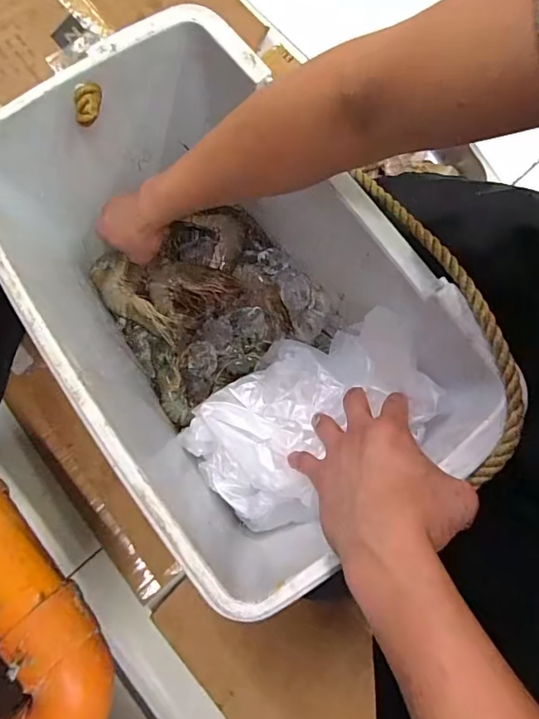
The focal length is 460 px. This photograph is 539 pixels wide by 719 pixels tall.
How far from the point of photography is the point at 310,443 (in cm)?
41.2

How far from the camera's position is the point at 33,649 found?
34.5cm

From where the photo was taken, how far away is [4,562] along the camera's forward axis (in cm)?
36.5

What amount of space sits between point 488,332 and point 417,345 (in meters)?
0.080

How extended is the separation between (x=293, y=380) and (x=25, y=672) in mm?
314

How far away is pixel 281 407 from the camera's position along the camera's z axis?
0.449 meters

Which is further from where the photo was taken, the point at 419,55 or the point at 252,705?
the point at 252,705

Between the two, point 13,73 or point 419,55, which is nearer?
point 419,55

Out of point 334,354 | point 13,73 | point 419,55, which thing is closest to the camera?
point 419,55

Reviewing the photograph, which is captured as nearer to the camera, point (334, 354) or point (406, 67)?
point (406, 67)

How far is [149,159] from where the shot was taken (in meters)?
0.518

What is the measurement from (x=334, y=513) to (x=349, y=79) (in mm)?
270

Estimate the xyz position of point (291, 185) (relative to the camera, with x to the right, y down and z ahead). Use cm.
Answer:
(1.7, -13.6, 34.7)

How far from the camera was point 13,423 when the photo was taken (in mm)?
655

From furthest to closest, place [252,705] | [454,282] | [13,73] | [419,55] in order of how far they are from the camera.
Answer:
[13,73] > [252,705] > [454,282] > [419,55]

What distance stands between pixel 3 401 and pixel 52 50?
596 millimetres

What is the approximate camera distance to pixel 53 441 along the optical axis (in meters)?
0.644

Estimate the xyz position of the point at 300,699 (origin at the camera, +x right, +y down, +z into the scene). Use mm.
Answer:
(37, 411, 623)

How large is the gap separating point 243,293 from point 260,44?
497 mm

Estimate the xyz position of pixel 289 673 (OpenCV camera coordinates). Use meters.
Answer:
(0.023, 0.388, 0.633)

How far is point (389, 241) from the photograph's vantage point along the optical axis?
37.7 centimetres

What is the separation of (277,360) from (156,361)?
6.29 inches

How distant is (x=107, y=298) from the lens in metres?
0.603
